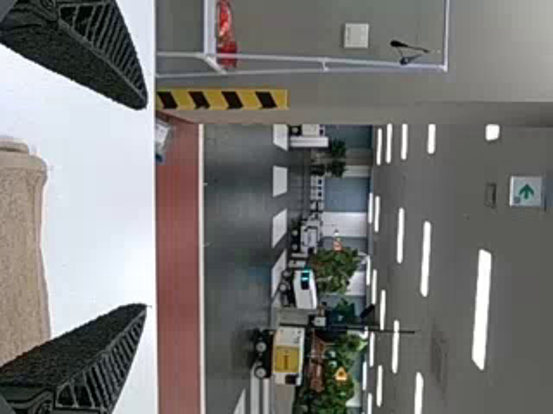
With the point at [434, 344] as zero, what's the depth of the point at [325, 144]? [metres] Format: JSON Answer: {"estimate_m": 3.59}
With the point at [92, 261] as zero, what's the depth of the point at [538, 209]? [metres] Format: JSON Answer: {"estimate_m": 2.42}
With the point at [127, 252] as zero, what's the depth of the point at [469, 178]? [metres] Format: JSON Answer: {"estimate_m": 3.91}
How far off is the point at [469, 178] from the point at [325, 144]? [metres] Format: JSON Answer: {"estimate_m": 5.03}
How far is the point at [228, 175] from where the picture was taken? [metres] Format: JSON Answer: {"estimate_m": 4.07}
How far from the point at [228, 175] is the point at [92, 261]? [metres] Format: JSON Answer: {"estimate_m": 3.69}
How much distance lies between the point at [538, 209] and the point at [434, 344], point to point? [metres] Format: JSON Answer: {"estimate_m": 3.43}
